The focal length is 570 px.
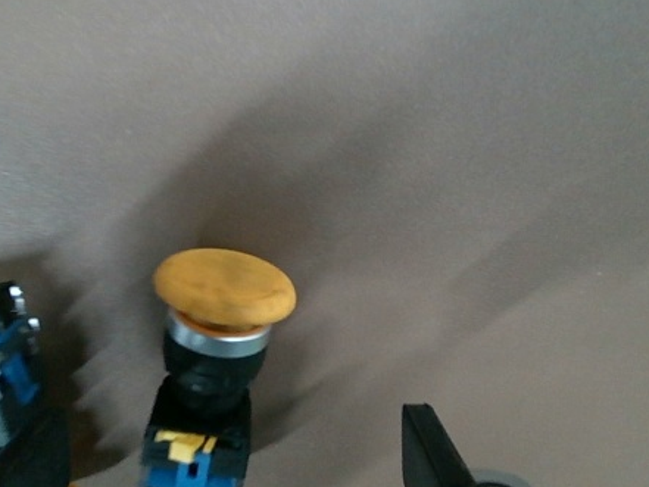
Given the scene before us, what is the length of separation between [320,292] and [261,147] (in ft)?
0.165

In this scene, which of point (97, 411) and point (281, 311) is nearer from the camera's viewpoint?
point (281, 311)

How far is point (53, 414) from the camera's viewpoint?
0.463ft

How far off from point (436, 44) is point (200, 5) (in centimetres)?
6.6

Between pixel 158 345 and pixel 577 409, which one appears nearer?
pixel 158 345

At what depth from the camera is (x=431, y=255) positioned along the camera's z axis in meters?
0.183

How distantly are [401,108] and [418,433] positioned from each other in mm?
88

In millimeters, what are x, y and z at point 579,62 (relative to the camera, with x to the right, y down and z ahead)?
(73, -52, 167)

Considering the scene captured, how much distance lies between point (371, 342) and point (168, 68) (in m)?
0.108

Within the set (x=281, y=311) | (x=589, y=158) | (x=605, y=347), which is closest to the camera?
(x=281, y=311)

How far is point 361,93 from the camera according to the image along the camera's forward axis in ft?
0.534

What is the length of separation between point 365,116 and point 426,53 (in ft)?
0.079

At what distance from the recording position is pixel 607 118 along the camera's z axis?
17.4 cm

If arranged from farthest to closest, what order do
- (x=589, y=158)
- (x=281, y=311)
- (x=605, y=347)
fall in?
1. (x=605, y=347)
2. (x=589, y=158)
3. (x=281, y=311)

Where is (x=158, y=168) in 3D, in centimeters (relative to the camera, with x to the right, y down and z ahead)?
(-4.9, -2.2, 16.4)

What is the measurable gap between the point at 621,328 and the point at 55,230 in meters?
0.187

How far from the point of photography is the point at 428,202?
177 mm

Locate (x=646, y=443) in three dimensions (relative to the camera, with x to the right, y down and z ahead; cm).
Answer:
(11.6, 7.2, 22.0)

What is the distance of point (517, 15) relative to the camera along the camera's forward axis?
0.160 m

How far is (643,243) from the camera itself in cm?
19.0

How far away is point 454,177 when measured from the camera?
175 mm

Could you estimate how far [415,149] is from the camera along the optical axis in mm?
170

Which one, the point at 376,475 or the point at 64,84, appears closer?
the point at 64,84
